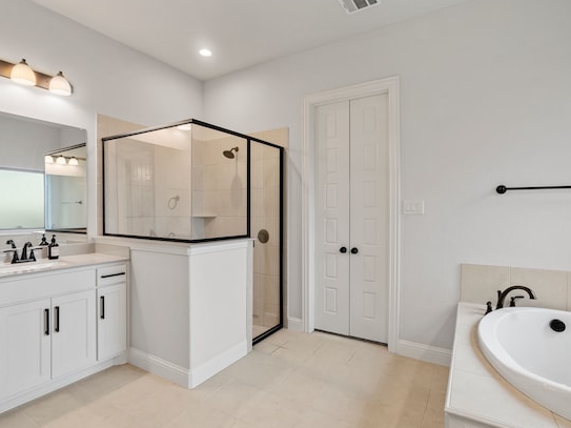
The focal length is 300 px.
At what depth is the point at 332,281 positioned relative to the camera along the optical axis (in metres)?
3.14

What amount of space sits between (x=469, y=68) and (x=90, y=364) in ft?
12.2

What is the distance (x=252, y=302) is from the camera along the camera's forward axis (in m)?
3.04

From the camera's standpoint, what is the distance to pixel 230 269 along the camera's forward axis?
8.44 feet

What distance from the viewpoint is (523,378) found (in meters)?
1.23

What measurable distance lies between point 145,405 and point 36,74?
263 cm

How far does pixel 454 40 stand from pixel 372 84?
2.27 ft

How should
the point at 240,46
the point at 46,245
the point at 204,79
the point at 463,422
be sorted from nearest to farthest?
the point at 463,422 < the point at 46,245 < the point at 240,46 < the point at 204,79

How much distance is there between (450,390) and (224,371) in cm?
174

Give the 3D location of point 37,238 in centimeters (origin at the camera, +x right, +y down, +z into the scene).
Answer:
(-203, 20, 250)

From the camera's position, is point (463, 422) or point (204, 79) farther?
point (204, 79)

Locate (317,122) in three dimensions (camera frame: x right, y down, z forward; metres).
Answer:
(0.33, -0.96, 3.18)

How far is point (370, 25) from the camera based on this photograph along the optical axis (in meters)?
2.70

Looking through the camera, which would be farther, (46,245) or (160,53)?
(160,53)

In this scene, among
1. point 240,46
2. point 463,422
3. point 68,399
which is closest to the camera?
point 463,422

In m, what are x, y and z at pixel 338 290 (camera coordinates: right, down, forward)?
(0.54, 0.79, 3.11)

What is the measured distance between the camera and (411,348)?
2.62 m

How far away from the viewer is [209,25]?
271 centimetres

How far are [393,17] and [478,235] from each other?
1.95m

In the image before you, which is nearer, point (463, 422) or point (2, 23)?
point (463, 422)

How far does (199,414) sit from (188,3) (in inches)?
118

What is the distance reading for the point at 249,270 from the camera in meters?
2.78

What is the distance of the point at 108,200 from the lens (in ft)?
9.51
